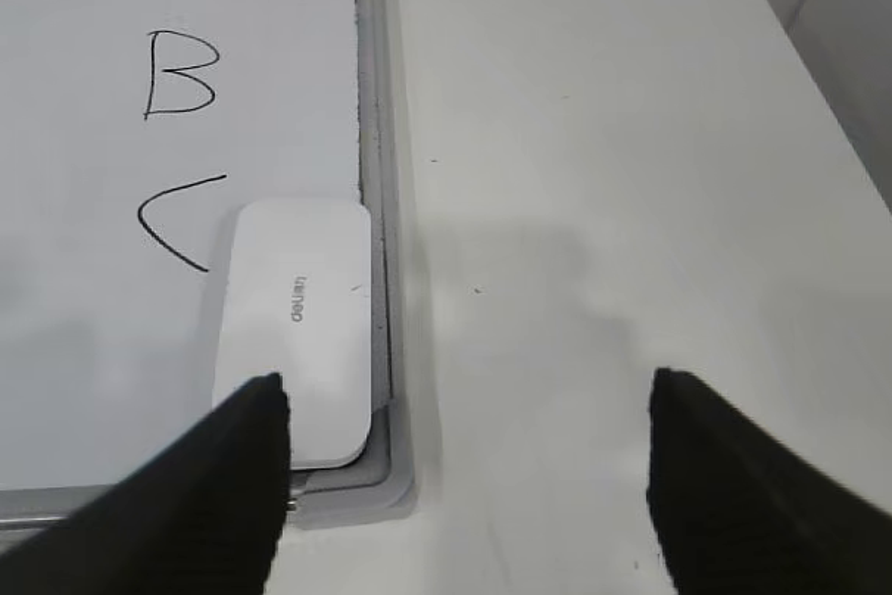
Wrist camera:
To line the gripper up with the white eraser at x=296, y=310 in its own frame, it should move 7.0 centimeters to the left and 7.1 centimeters down.
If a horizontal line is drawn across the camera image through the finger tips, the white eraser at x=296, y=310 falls above it.
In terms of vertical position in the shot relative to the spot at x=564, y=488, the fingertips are further up.
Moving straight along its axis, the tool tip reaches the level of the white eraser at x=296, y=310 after 17.5 centimeters.
